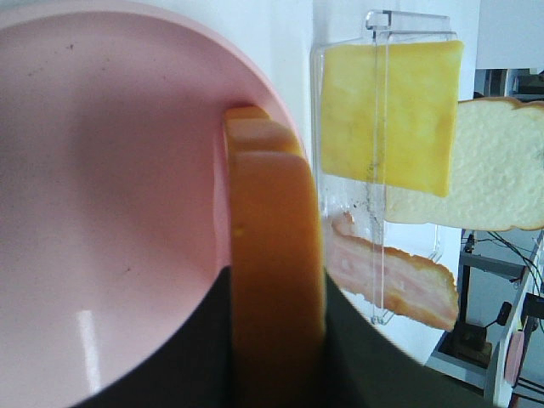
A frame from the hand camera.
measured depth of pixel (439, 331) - 62.3 centimetres
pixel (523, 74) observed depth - 294.3 centimetres
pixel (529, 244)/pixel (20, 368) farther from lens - pixel (529, 244)
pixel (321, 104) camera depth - 26.8 centimetres
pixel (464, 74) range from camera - 54.0 centimetres
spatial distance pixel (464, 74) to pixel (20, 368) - 55.6 centimetres
